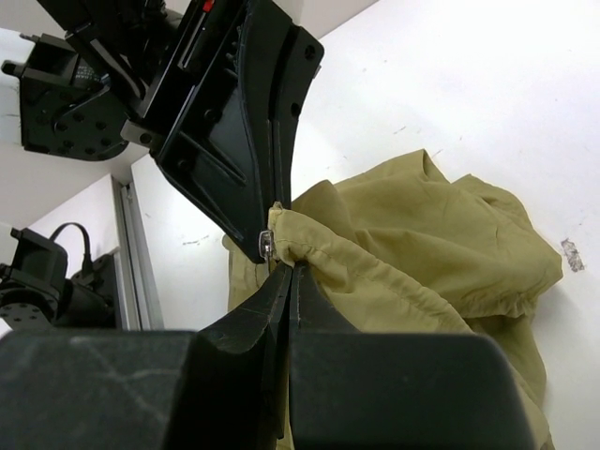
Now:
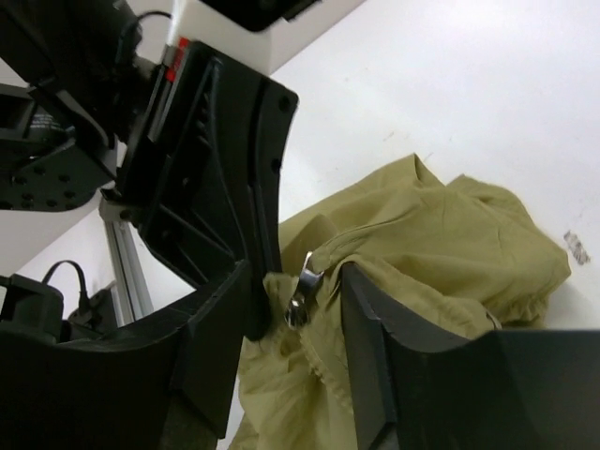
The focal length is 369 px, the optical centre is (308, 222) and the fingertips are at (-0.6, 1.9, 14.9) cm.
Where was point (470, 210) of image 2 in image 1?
[472, 207]
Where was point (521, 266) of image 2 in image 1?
[515, 263]
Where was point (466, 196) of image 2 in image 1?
[470, 194]
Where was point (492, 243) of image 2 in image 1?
[489, 239]
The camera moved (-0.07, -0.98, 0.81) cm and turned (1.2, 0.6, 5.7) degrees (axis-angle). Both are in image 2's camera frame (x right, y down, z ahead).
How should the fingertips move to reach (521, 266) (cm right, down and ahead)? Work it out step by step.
Match in image 1: (515, 263)
Lens distortion: small
Corrected for the turn = (515, 263) rotated by (-1.2, -0.6, -5.7) degrees = (514, 250)
Disparity in y = 250 - 266 = -16 px
Pixels from centre = 250 - 222 = 28 px
Depth = (focal length × move down - pixels from centre × move ahead) / disparity = (369 × (-0.98) - 28 × 0.81) / (-16) = (-361.62 - 22.68) / (-16) = -384.3 / (-16) = 24.0 cm
Right of the camera ≈ 14.0 cm
Down from the camera ≈ 2.9 cm
Offset = (right, down, depth) - fingertips = (14.0, 2.9, 24.0) - (-0.6, 1.9, 14.9) = (14.6, 1.0, 9.1) cm
Between the fingers? no
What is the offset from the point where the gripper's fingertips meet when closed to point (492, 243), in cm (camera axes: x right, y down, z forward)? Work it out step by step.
Match in image 1: (489, 239)
Lens distortion: small
Corrected for the turn = (489, 239) rotated by (-1.2, -0.6, -5.7) degrees = (486, 229)
Disparity in y = 229 - 243 = -14 px
Pixels from centre = 229 - 222 = 7 px
Depth = (focal length × move down - pixels from centre × move ahead) / disparity = (369 × (-0.98) - 7 × 0.81) / (-14) = (-361.62 - 5.67) / (-14) = -367.29 / (-14) = 26.2 cm
Right of the camera ≈ 13.2 cm
Down from the camera ≈ 1.5 cm
Offset = (right, down, depth) - fingertips = (13.2, 1.5, 26.2) - (-0.6, 1.9, 14.9) = (13.8, -0.4, 11.3) cm
Between the fingers? no
